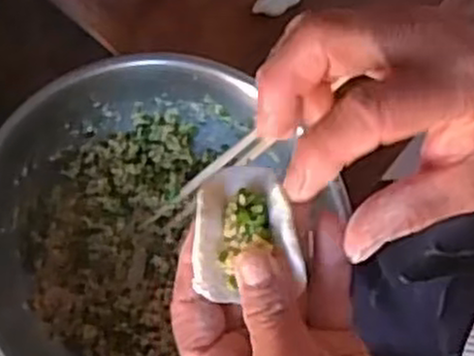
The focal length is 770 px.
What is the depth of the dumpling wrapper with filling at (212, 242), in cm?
33.1
